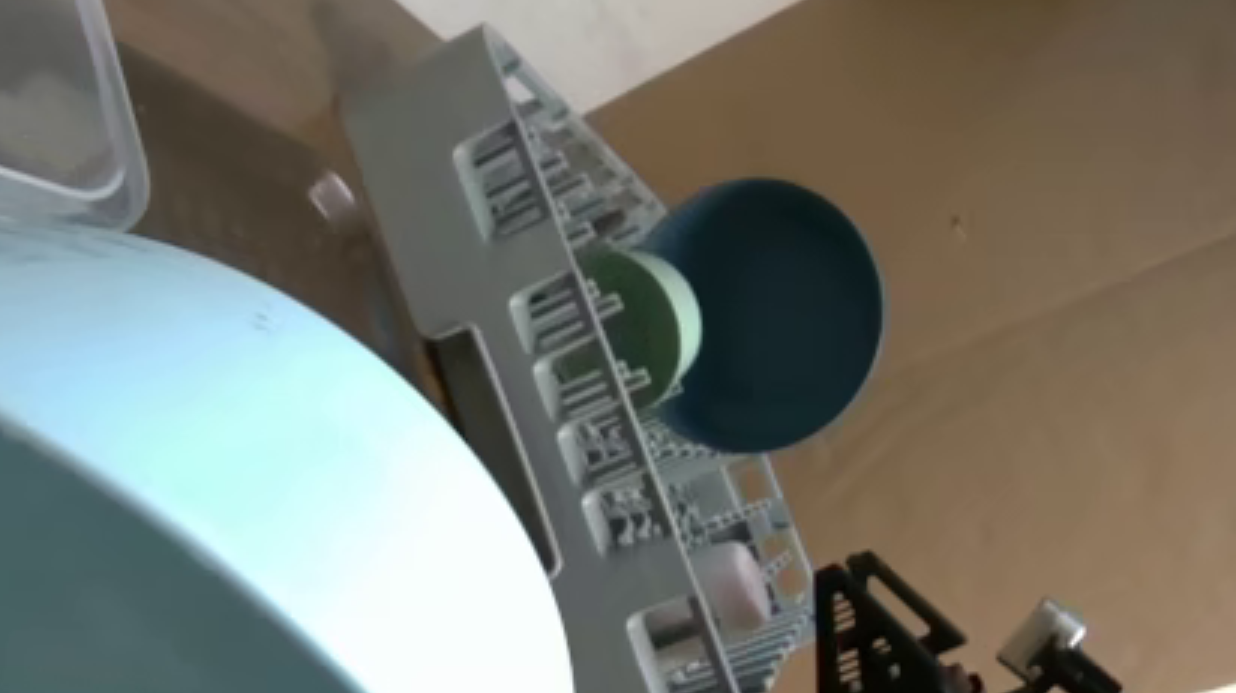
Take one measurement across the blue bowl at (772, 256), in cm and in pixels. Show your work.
Physical size: about 18.9 cm
Opposite edges: (752, 182), (785, 444)
Size in the image = sqrt((785 - 752)^2 + (444 - 182)^2) = 264 px
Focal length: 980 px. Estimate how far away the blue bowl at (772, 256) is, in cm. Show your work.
Depth = focal length * physical size / size in the image = 980 * 18.9 / 264 = 70.2 cm
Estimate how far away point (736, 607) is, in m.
0.616
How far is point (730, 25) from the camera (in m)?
1.040
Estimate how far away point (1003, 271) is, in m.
0.988
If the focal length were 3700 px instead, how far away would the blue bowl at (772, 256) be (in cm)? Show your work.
Depth = focal length * physical size / size in the image = 3700 * 18.9 / 264 = 264.9 cm
